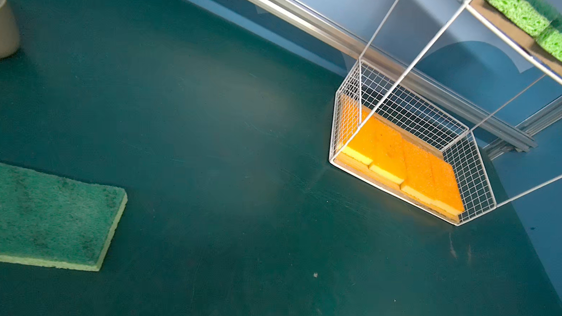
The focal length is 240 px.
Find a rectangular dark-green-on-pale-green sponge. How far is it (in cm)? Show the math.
Location: (31, 217)
Opposite edges: (30, 264), (42, 173)
Apparent size = √((42 − 30)² + (264 − 173)²) = 92 px
Physical size ≈ 7.5 cm
Distance from the camera = focal length × physical size ÷ apparent size = 240 × 7.5 ÷ 92 = 19.6 cm
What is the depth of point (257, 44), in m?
0.45
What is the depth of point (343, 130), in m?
0.39
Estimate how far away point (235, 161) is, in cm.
31.0
